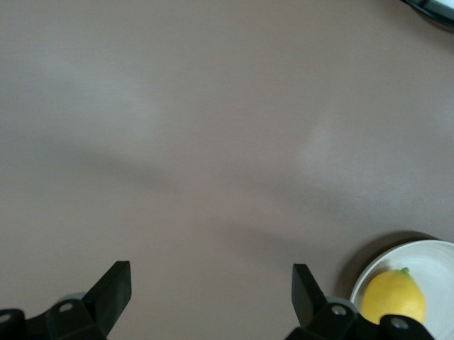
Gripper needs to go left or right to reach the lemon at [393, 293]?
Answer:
right
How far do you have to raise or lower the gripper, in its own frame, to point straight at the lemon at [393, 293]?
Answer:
9.3cm down
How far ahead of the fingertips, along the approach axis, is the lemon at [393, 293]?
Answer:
14.9cm
